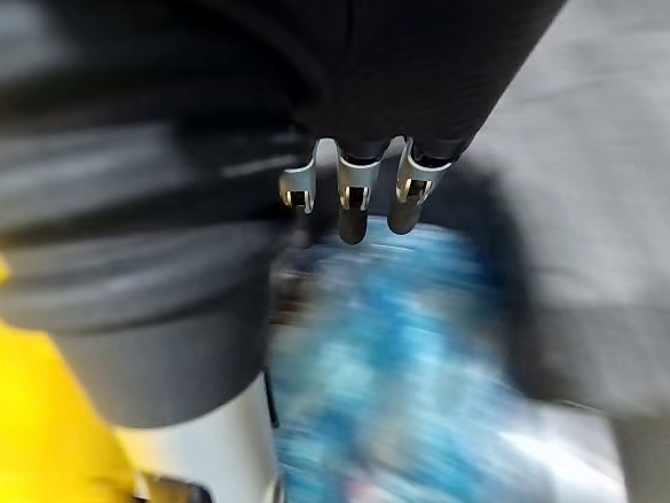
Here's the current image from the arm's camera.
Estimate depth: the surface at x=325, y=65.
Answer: About 0.056 metres.
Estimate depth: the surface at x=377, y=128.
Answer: About 0.076 metres.
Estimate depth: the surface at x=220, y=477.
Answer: About 0.066 metres.
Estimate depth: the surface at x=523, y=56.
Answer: About 0.067 metres.
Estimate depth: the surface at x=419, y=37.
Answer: About 0.055 metres.
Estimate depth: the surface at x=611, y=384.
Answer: About 0.200 metres.
